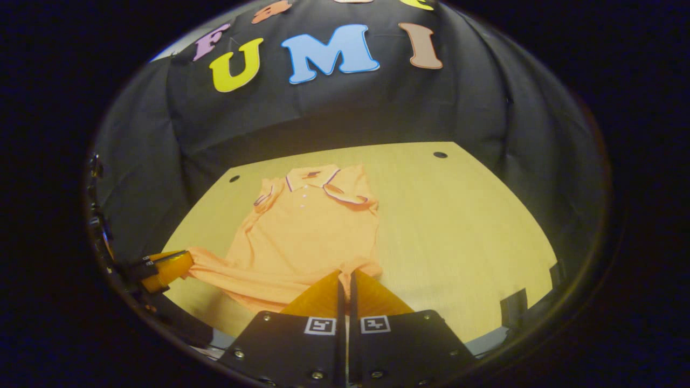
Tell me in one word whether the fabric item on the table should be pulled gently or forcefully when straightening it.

Gently

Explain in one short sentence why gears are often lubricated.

Lubrication reduces friction and wear between the gear teeth.

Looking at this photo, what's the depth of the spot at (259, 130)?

Roughly 628 mm

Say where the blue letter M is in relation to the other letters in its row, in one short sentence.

The blue M is between the yellow U and the brown I.

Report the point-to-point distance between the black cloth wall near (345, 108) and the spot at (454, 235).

Roughly 601 mm

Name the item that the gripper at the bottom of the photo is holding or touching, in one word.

Shirt

